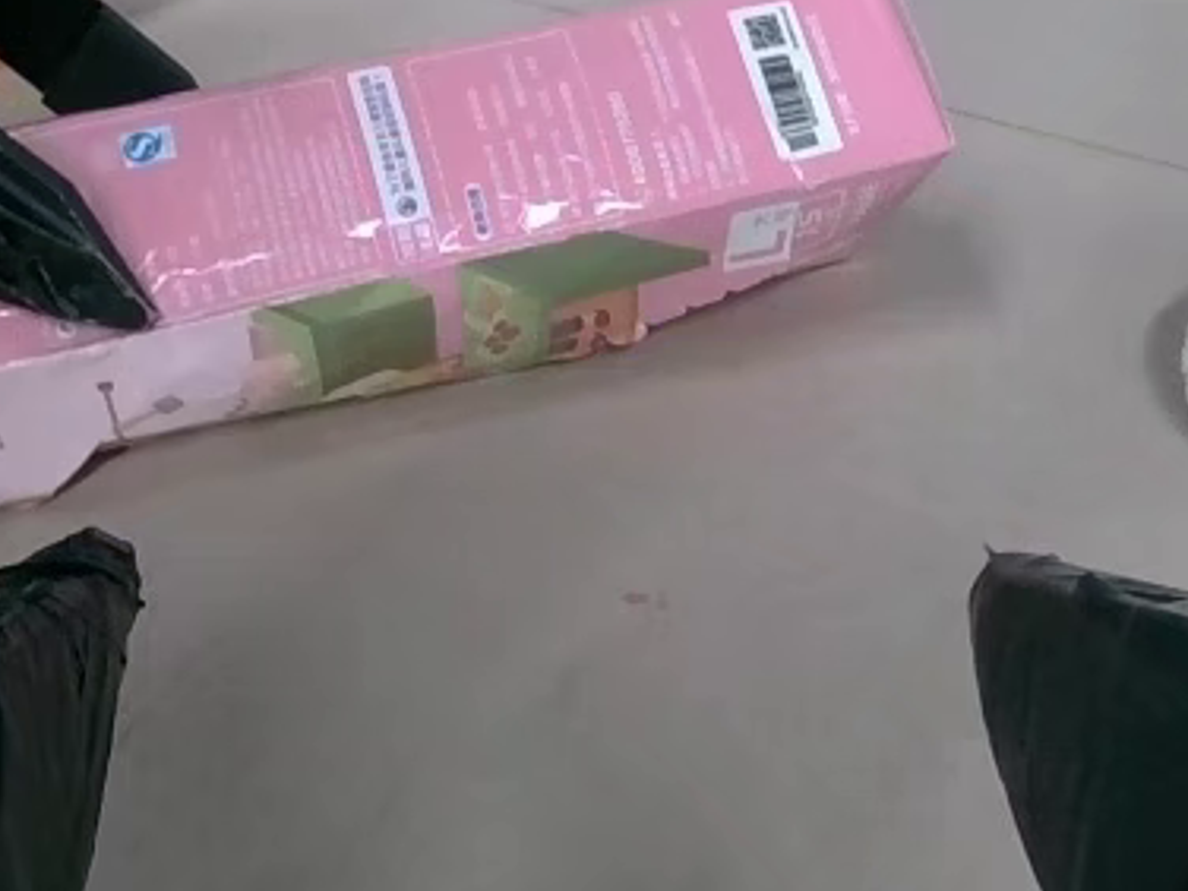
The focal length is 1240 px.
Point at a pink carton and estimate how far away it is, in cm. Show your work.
Pixel: (447, 216)
Opposite edges: (242, 88), (309, 403)
Apparent size = √((309 − 242)² + (403 − 88)²) = 322 px
True size ≈ 6.4 cm
Distance from the camera = focal length × true size ÷ apparent size = 1240 × 6.4 ÷ 322 = 24.6 cm
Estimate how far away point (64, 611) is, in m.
0.088
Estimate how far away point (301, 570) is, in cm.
22.8
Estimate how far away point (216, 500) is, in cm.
24.4
